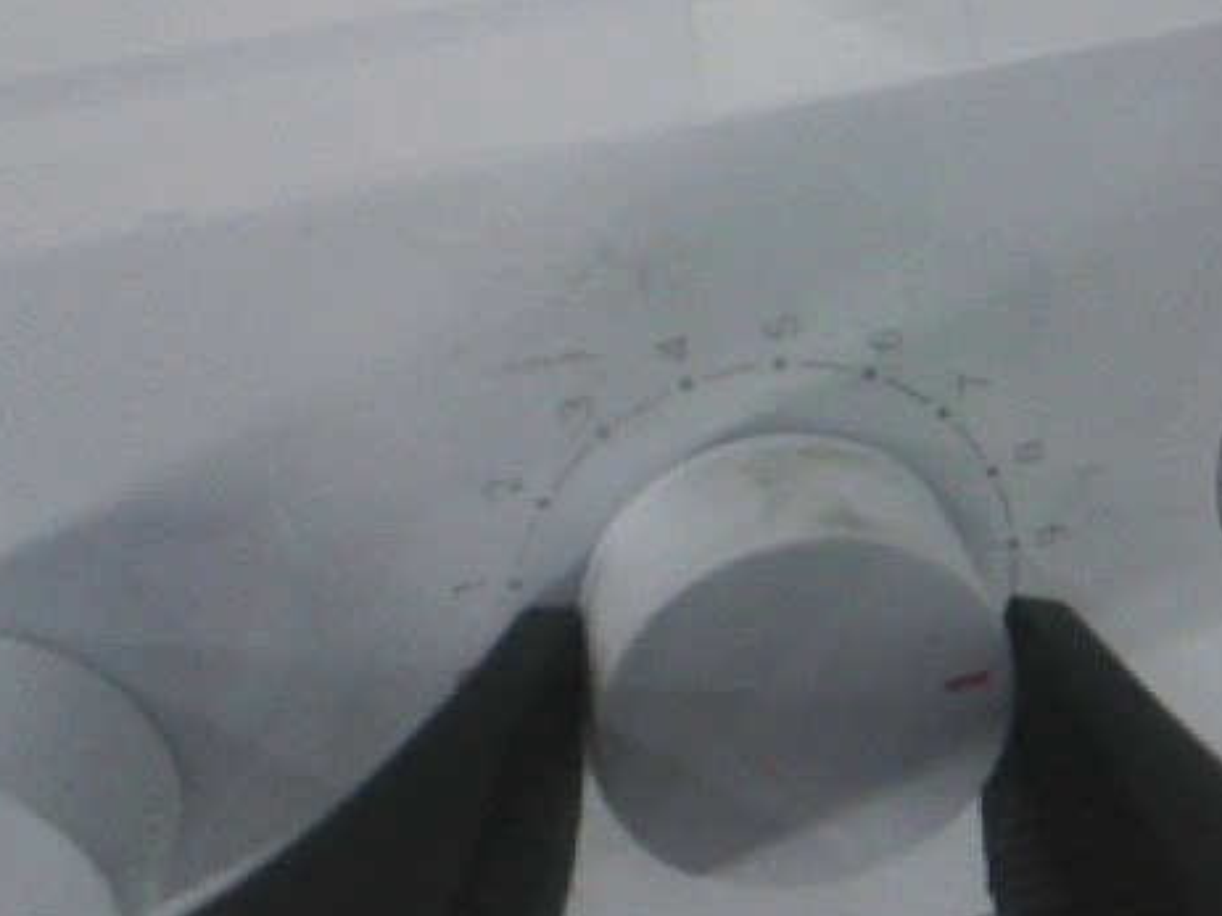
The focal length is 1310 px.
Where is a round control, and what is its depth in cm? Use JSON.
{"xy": [803, 653], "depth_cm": 10.7}
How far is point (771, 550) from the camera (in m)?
0.104
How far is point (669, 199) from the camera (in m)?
0.111
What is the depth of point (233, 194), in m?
0.110
